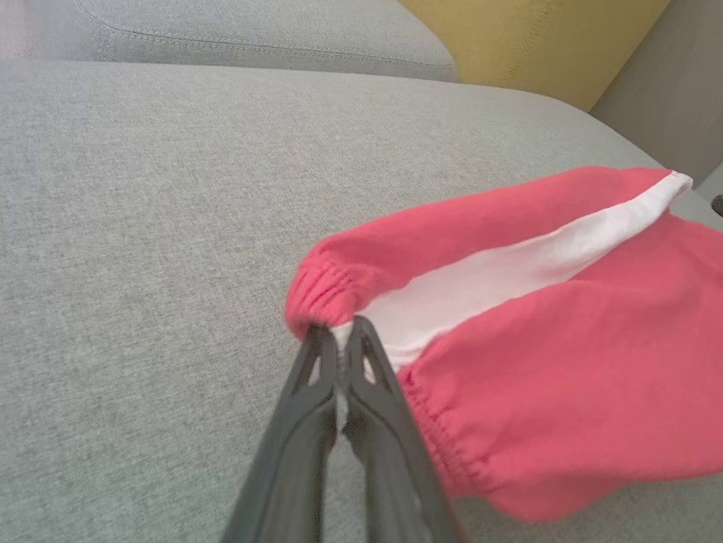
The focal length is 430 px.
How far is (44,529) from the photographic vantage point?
0.106 m

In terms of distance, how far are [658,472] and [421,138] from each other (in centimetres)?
26.3

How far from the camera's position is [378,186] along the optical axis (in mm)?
266

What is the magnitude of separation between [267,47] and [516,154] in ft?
1.053

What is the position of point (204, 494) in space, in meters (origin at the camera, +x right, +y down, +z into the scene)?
(-0.049, 0.070, 0.127)

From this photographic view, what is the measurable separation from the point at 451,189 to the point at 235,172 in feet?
0.465

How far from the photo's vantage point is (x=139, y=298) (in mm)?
161

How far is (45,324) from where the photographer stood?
143 mm

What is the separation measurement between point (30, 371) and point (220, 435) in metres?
0.066

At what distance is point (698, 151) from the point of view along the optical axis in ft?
2.685

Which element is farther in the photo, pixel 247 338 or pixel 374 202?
pixel 374 202

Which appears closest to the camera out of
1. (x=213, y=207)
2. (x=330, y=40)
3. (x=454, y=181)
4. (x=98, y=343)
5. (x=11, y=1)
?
(x=98, y=343)

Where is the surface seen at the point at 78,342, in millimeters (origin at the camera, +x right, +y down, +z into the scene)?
(-99, 25, 142)

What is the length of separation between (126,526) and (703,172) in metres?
1.170

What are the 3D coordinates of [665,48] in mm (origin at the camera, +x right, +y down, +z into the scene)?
(543, -400, 786)

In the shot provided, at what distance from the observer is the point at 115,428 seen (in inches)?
5.08

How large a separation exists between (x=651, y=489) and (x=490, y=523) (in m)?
0.098

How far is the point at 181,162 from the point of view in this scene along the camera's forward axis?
0.732 ft

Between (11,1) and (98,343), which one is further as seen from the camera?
(11,1)

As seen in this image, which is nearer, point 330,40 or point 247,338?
point 247,338

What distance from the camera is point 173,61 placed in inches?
17.55

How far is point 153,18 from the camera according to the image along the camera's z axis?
442mm

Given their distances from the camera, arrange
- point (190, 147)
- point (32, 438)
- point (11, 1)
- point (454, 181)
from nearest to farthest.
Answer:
point (32, 438), point (190, 147), point (454, 181), point (11, 1)
